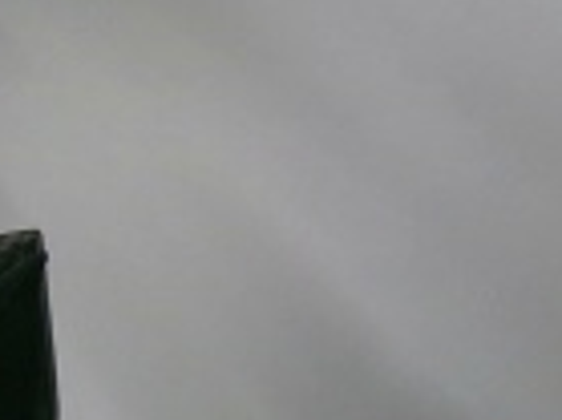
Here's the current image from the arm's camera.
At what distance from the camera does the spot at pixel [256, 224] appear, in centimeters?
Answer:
18.5 centimeters
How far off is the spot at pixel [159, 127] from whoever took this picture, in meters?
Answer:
0.203 meters
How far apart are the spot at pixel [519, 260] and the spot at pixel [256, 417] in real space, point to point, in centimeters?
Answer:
5.8 centimeters
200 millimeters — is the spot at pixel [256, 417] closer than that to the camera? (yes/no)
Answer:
yes
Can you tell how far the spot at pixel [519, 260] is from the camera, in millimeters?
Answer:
167 millimeters
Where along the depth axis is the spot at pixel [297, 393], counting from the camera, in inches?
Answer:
6.5 inches
